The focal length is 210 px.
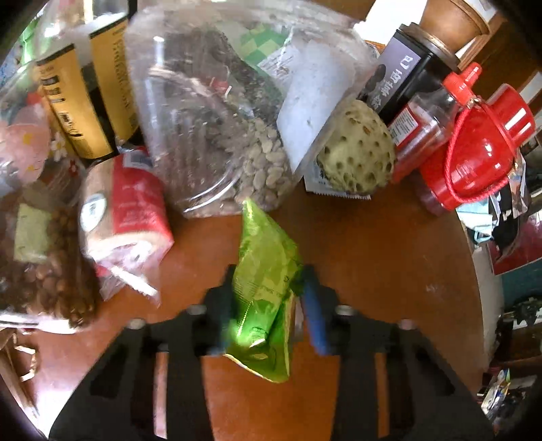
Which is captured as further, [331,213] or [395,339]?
[331,213]

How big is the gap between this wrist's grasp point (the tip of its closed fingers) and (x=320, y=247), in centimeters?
4.6

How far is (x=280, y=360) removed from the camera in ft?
0.271

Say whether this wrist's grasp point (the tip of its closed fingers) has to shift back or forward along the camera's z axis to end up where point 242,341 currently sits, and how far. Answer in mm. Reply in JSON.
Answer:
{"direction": "back", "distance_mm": 45}

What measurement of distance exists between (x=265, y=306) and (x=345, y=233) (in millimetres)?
101

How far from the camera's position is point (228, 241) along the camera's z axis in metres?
0.138

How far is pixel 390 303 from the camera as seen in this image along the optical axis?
146mm

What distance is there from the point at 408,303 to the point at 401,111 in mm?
187

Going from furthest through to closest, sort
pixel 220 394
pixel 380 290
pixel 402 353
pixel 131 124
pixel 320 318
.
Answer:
1. pixel 380 290
2. pixel 131 124
3. pixel 220 394
4. pixel 320 318
5. pixel 402 353

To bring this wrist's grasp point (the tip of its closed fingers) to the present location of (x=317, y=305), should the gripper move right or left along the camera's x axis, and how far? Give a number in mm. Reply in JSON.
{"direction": "right", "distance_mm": 20}

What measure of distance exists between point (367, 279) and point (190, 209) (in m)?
0.143

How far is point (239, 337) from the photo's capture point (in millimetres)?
85

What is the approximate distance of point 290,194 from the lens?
16.1 cm

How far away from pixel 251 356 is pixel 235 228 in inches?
3.37

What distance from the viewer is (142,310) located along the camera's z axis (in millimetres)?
104

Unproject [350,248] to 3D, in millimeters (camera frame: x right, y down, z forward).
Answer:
(64, 23, 157)

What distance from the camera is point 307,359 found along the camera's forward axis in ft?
0.379

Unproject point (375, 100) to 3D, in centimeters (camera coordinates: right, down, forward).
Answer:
(12.3, -14.1, 19.5)

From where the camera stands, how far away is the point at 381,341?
5.7 cm

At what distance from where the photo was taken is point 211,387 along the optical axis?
9.4 centimetres

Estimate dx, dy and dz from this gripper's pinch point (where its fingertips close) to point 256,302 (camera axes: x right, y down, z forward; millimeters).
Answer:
(-6, 3, -41)

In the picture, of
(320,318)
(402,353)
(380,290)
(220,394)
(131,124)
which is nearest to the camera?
(402,353)

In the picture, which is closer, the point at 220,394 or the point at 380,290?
the point at 220,394

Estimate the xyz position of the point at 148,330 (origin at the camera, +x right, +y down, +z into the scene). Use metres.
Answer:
(-0.047, 0.043, 0.061)

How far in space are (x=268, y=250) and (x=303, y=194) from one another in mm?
84

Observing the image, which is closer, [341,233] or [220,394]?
[220,394]

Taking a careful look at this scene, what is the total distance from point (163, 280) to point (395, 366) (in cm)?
13.3
